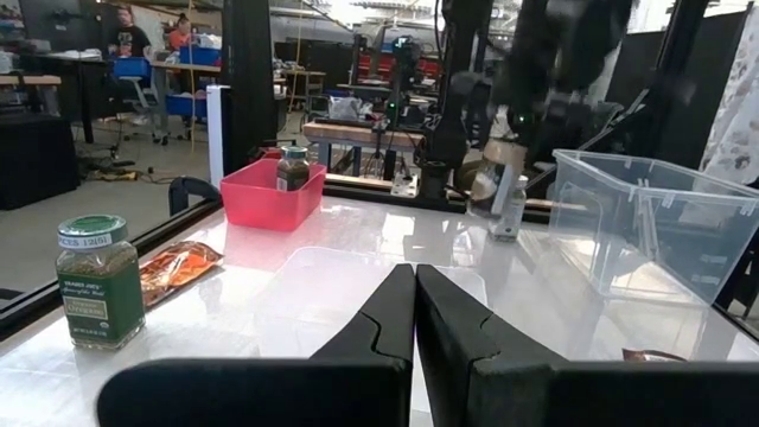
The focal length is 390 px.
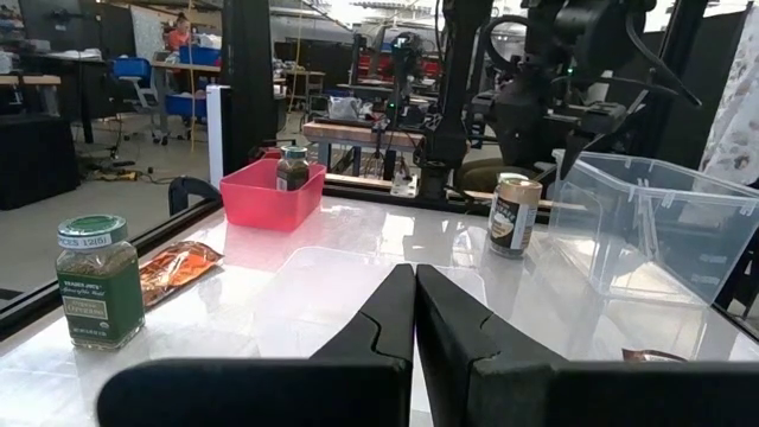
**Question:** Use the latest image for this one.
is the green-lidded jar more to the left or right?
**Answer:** Left.

